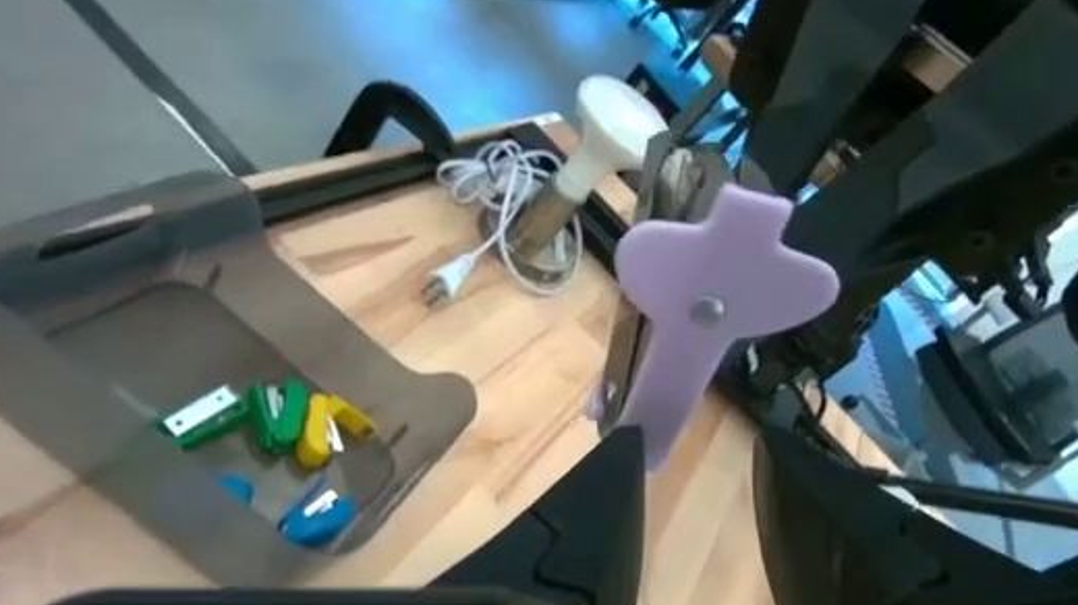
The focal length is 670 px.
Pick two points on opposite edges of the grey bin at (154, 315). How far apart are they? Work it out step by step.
Physical size ≈ 20.1 cm
Edge pixels: (27, 219), (381, 523)
Apparent size = √((381 − 27)² + (523 − 219)²) = 467 px
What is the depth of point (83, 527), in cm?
29.6
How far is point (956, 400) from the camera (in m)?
2.402
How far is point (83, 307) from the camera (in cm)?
34.9
